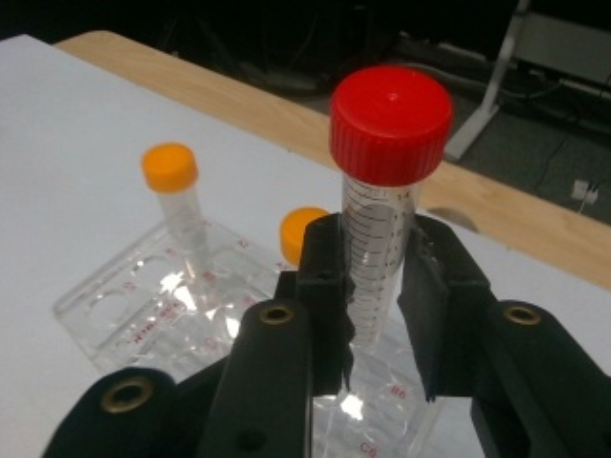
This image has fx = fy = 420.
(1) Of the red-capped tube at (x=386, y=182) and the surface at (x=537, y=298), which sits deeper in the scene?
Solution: My answer is the surface at (x=537, y=298).
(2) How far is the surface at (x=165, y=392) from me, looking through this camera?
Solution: 5.9 centimetres from the camera.
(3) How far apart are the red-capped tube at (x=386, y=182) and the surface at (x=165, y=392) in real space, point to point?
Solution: Just about 4.3 centimetres.
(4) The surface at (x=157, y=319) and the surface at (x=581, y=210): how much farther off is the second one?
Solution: It's 104.2 centimetres farther away.
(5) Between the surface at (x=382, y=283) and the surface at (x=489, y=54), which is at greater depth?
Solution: The surface at (x=489, y=54) sits farther back.
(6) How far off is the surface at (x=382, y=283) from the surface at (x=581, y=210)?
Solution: The distance is about 140.3 centimetres.
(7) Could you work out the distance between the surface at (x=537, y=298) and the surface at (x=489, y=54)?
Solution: About 196.2 centimetres, straight-line.
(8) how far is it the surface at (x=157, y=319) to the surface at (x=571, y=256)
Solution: approx 30.9 centimetres
